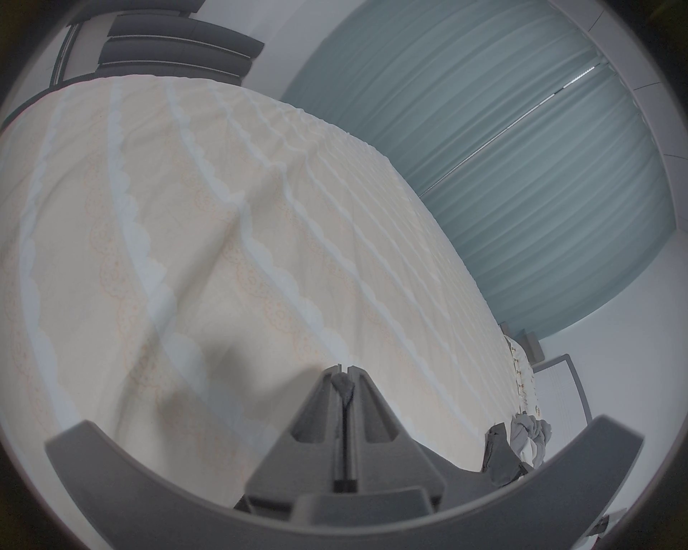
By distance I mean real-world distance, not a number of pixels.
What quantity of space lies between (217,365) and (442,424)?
0.811 feet

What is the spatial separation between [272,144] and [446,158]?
4.204 feet

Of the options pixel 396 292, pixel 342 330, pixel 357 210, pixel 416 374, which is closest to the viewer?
pixel 342 330

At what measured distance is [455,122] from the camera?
2.916ft

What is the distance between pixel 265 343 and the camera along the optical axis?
10.2 centimetres

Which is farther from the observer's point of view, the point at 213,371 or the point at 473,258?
the point at 473,258

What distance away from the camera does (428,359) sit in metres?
0.216

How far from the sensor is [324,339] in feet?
0.431

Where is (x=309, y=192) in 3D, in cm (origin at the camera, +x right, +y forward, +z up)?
(-4.1, 21.3, 10.1)

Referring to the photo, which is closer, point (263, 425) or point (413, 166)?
point (263, 425)

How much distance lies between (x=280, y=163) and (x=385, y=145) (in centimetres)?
132.5

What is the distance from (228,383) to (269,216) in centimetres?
13.0

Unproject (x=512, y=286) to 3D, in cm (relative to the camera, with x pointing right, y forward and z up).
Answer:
(132.1, 113.8, -8.9)

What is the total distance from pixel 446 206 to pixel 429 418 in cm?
133.1

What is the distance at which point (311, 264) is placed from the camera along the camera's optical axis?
0.525 feet

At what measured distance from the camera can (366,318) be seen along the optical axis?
0.569 ft

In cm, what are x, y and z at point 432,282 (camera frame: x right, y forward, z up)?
(18.5, 36.3, -1.5)

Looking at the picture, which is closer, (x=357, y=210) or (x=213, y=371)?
(x=213, y=371)

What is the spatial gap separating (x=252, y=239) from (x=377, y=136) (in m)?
1.483

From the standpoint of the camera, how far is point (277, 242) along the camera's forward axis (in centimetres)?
14.5

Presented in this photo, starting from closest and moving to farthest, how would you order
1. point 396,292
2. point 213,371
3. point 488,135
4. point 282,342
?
point 213,371 → point 282,342 → point 396,292 → point 488,135

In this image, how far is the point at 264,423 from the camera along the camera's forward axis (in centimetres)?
7.8

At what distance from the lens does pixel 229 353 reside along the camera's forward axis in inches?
3.37
